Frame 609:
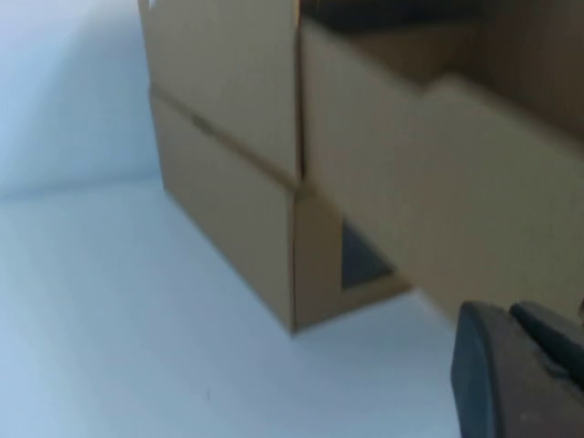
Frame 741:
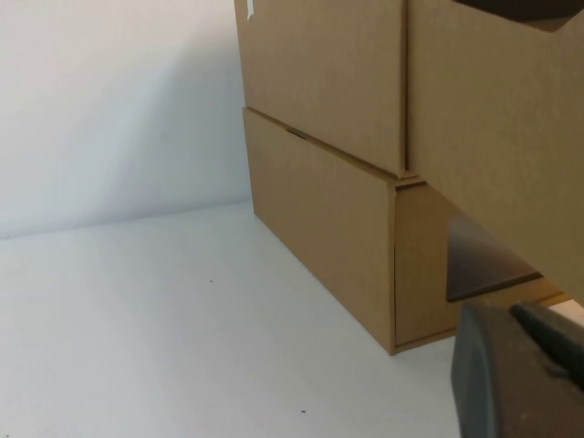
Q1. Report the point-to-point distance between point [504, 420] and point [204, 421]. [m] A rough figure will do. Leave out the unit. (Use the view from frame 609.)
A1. 0.31

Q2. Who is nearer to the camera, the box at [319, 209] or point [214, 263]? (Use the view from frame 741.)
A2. box at [319, 209]

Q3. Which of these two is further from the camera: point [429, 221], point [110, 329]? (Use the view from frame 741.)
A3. point [110, 329]

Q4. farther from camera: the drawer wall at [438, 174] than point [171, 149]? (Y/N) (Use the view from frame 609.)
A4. N

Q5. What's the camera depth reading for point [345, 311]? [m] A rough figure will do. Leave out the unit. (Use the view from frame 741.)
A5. 0.44

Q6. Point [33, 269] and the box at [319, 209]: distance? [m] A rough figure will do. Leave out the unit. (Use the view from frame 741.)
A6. 0.32

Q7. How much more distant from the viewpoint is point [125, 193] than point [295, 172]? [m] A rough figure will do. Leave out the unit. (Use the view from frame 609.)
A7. 0.30

